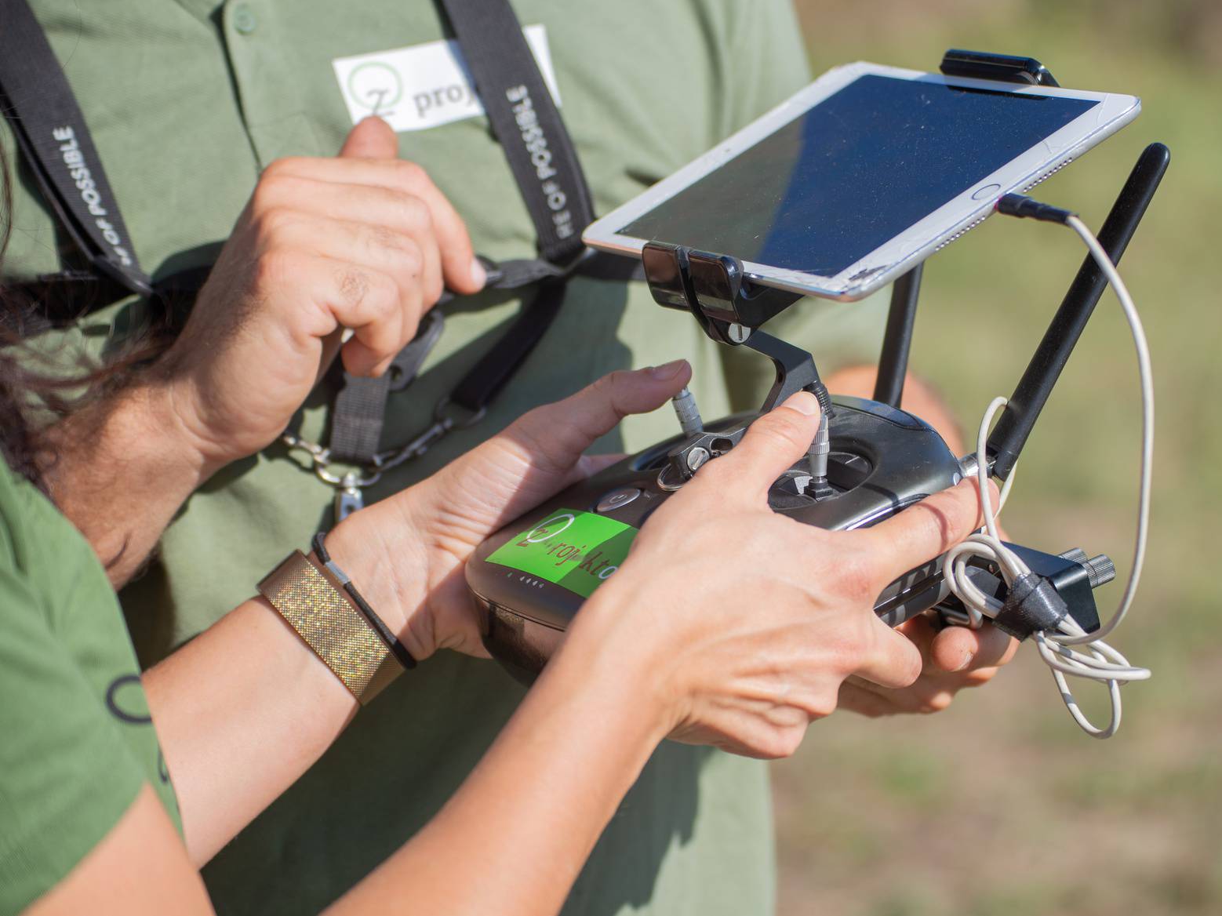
- I'm checking: the drone remote controller further than 1 metre from the camera?
- No.
- In three-dimensional space, how far apart are the drone remote controller located at x=833, y=467 and the coiled white cable located at x=1009, y=564?
- 0.070 metres.
- Depth of the black remote controller body from the viewer?
- 0.651 metres.
- Check whether the distance from the camera to the black antenna located at x=1073, y=314 is below 0.45 metres.
- No.
- the depth at the white tablet?
- 0.617 metres.
- How far into the scene is the coiled white cable located at x=1009, y=564, counting from the camera?
- 0.602 metres.
- In terms of depth, which comes first from the camera: the spot at x=580, y=688 or the spot at x=576, y=236?
- The spot at x=580, y=688.
